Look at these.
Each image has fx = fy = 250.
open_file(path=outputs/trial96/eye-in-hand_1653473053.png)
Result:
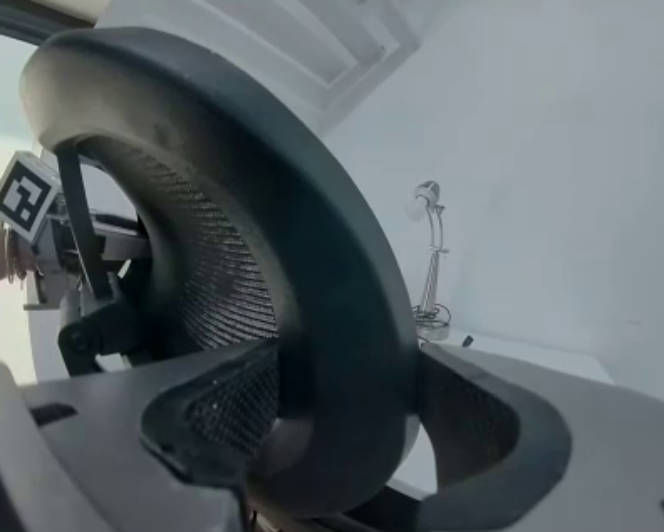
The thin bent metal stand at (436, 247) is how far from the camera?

About 66.8 centimetres from the camera.

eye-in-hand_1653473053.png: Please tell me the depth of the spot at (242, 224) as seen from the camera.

It's about 7.9 centimetres away.

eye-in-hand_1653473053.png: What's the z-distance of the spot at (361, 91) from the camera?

Looks like 101.2 centimetres.

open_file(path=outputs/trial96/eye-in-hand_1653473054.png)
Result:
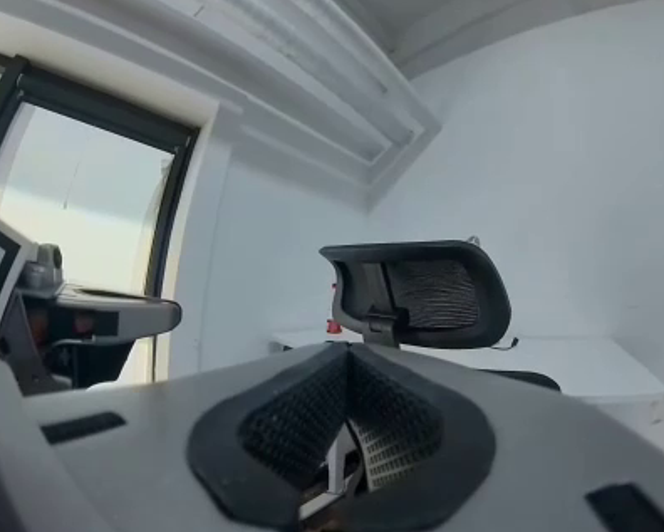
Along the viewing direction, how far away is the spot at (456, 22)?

The camera is 123.9 centimetres from the spot at (456, 22).

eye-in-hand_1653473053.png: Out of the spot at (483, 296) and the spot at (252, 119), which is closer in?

That's the spot at (252, 119).

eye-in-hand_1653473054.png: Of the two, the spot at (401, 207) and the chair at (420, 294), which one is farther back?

The more distant is the spot at (401, 207).

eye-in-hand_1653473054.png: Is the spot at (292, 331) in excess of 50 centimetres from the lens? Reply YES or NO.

YES

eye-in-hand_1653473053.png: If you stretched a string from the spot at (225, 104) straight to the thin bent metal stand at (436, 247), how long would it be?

About 68.9 centimetres apart.

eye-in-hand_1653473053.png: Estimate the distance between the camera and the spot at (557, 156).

The spot at (557, 156) sits about 53.0 centimetres away.

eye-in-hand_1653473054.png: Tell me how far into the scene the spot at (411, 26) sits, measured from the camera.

Depth: 153.7 centimetres.

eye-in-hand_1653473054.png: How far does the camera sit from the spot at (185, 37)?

75.2 centimetres from the camera.

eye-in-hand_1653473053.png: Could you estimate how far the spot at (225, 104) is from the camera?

I'd say 5.9 centimetres.

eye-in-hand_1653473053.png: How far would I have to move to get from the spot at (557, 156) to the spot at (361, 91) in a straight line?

Close to 88.8 centimetres.

